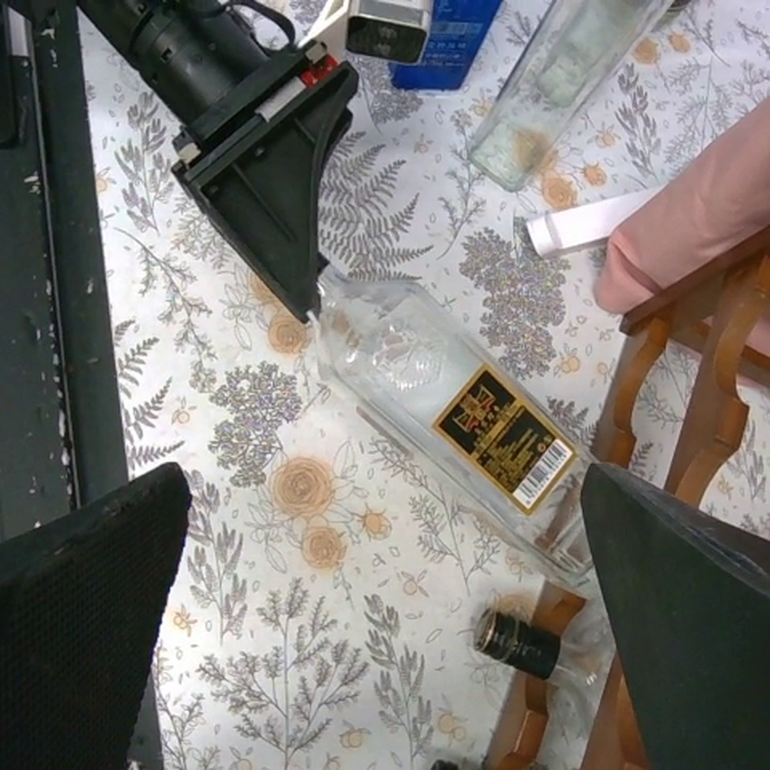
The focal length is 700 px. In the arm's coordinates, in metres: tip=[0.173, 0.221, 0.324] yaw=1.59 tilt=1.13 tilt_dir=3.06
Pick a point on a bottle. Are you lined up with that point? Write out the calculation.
Bottle: at (448, 408)
Going straight down, the gripper lands at: (291, 538)
Error right in the image ≈ 0.070 m
Error up in the image ≈ 0.062 m
Image right, in the arm's axes = (cos(yaw), sin(yaw)) = (cos(1.59), sin(1.59)) = (-0.019, 1.000)
Image up, in the arm's axes = (-sin(yaw), cos(yaw)) = (-1.000, -0.019)
Move = error right × image right + error up × image up = 0.070 × (-0.019, 1.000) + 0.062 × (-1.000, -0.019) = (-0.063, 0.069) m
New position = tip + move = (0.173, 0.221) + (-0.063, 0.069) = (0.110, 0.290) m
Distance to move = √((-0.063)² + 0.069²) = 0.093 m
Lined up (within 0.02 m)? 0.093 ≥ 0.02, so no
